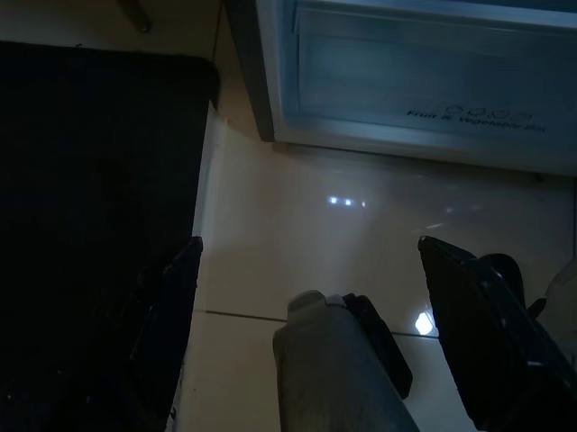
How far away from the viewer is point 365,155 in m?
0.55

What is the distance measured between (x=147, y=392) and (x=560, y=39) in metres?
0.34

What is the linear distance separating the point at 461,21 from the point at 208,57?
1.362 ft

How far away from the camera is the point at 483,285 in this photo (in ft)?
0.25

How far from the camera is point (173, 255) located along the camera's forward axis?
0.09 meters

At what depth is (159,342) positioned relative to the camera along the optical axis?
0.245ft

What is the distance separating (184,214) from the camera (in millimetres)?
540

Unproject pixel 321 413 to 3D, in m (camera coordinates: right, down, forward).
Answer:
(0.014, 0.087, 0.158)

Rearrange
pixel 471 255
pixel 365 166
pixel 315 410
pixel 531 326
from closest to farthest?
pixel 531 326 < pixel 471 255 < pixel 315 410 < pixel 365 166

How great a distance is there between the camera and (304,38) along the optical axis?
317mm

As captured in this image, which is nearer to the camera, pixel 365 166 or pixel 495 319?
pixel 495 319

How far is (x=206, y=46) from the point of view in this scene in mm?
572

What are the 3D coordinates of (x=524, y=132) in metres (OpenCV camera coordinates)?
(0.283, -0.102, 0.429)

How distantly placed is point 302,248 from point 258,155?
159 millimetres

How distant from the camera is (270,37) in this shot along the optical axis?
0.972ft

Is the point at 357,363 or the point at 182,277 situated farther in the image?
the point at 357,363

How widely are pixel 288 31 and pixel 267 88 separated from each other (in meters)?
0.08

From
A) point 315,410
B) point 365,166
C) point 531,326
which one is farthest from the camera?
point 365,166

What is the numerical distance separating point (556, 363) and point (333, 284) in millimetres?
483

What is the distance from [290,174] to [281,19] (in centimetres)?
28.3

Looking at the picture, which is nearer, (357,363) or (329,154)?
(357,363)

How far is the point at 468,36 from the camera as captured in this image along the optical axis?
27.8 cm

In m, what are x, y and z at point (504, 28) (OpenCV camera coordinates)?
(0.159, -0.140, 0.263)
